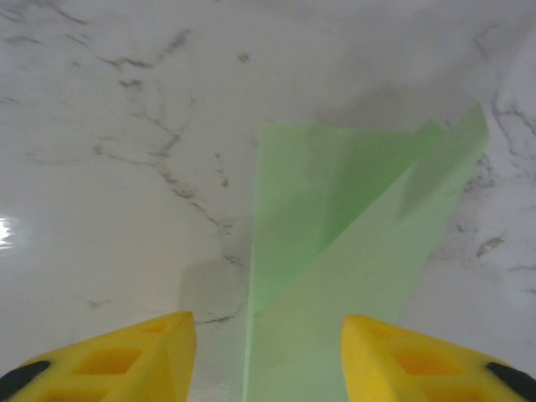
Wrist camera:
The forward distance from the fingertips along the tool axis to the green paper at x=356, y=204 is 46 millimetres.
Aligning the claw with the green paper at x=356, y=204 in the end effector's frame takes 33 millimetres right and 18 millimetres up.
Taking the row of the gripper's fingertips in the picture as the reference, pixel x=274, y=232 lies above it.
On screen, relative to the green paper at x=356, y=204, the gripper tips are lower.
